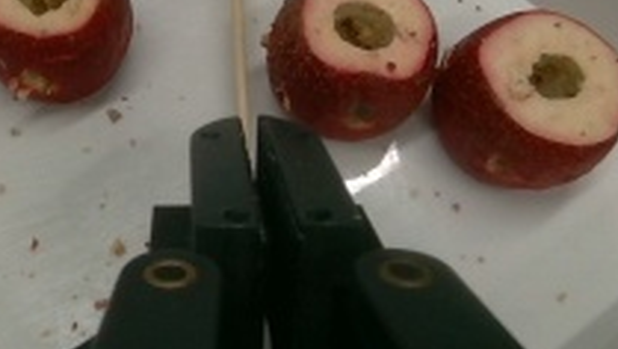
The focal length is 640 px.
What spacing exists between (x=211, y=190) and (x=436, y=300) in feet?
0.096

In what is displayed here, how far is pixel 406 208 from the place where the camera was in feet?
0.400

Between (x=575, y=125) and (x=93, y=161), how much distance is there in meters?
0.082

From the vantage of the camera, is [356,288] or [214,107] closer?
[356,288]

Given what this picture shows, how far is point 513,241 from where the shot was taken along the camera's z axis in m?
0.124

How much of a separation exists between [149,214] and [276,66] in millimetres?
35

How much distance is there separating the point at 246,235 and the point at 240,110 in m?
0.052

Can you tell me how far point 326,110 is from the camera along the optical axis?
11.3cm

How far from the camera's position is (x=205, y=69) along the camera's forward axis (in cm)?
12.7

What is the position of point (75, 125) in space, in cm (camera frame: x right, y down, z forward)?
(-4.4, -0.9, 11.5)

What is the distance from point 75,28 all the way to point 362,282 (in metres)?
0.068

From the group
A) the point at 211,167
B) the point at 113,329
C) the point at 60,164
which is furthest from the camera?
the point at 60,164

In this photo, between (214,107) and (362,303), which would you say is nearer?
(362,303)

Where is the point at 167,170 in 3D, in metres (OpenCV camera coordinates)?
(-0.026, -0.001, 0.116)

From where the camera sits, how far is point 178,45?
0.420 feet

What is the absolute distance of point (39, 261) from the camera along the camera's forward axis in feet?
0.340

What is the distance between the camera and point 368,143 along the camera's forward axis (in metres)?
0.126

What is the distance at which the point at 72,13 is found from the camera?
0.105 m

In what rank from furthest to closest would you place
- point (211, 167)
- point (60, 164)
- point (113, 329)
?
1. point (60, 164)
2. point (211, 167)
3. point (113, 329)

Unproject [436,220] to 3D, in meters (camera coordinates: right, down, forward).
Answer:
(0.022, 0.008, 0.122)

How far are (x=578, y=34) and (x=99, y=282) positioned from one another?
9.3 centimetres

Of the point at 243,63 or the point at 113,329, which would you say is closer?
the point at 113,329

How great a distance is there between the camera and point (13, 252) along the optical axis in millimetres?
103
